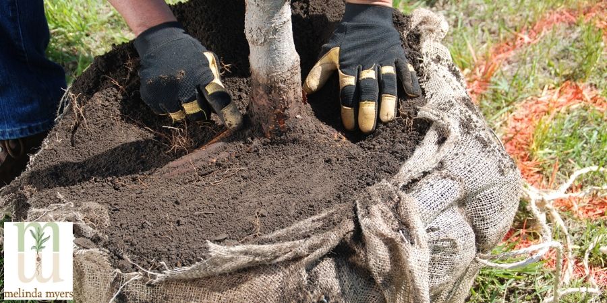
object width the black and tan glove at (182, 77) (feet) = 0.4
the black and tan glove at (182, 77)–the glove cuff at (158, 36) distance (feet) = 0.3
measured depth of the glove cuff at (158, 36) (feet) = 4.5
